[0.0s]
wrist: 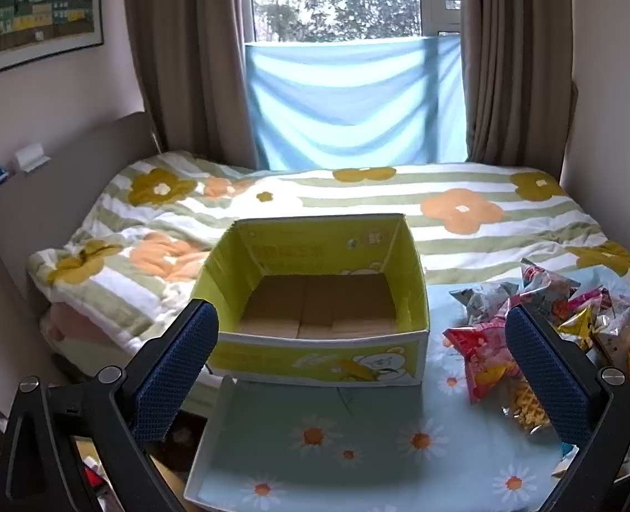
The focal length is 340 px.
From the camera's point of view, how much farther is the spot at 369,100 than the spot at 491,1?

Close to 0.563 m.

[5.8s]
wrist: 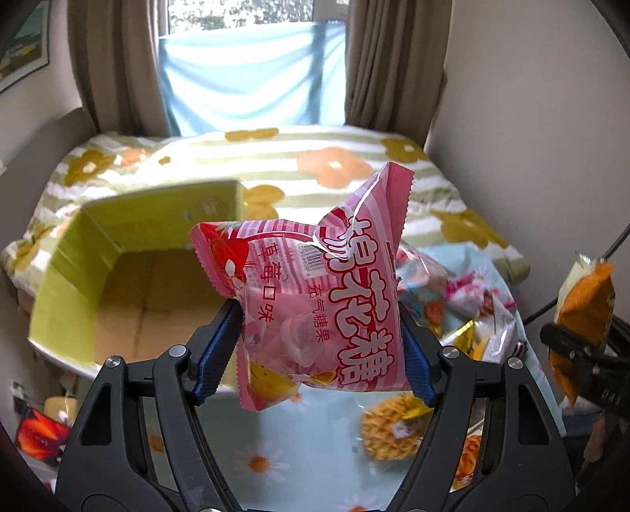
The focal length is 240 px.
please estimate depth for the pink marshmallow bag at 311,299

Around 0.089 m.

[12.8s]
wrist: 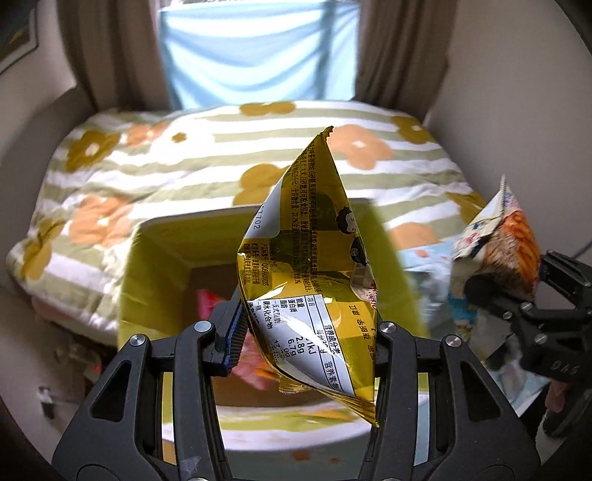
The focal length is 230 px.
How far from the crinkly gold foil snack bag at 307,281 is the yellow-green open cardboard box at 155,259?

approx 0.247 m

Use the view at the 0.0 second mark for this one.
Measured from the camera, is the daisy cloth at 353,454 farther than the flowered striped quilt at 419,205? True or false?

false

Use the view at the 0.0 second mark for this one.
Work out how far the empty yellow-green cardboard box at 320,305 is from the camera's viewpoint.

Roughly 0.574 m from the viewpoint.

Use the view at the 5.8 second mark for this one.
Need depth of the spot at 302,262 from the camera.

The depth is 0.092 m.

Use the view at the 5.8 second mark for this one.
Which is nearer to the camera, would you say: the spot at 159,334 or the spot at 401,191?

The spot at 401,191 is the nearer one.

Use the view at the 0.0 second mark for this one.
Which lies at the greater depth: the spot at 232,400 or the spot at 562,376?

The spot at 232,400 is the more distant one.

